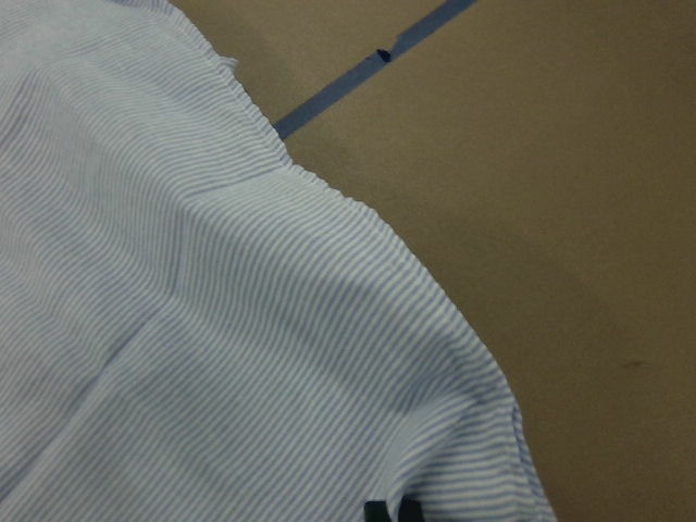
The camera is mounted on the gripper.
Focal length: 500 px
Q1. From the camera, how far is the spot at pixel column 618, row 364 (cm)? Answer in JSON.
A1. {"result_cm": 16.8}

Q2. camera to the spot at pixel column 562, row 122 distance pls
In cm, please. Answer in JSON.
A2. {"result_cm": 20.4}

Q3. In this picture, how far from the camera is the spot at pixel column 535, row 102 (cm)? Answer in JSON.
A3. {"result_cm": 20.9}

Q4. The spot at pixel column 163, row 338 is it farther from camera than the spot at pixel column 371, row 482? Answer in JSON.
A4. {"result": true}

Q5. camera to the spot at pixel column 276, row 73 distance pls
In cm, please. Answer in JSON.
A5. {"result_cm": 23.4}

Q6. what depth is the spot at pixel column 109, row 208 at
In cm, please. Answer in JSON.
A6. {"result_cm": 19.5}

Q7. Estimate the real-world distance between the spot at pixel column 371, row 482 and the spot at pixel column 163, row 338. In cm, please. Answer in JSON.
A7. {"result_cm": 8.8}

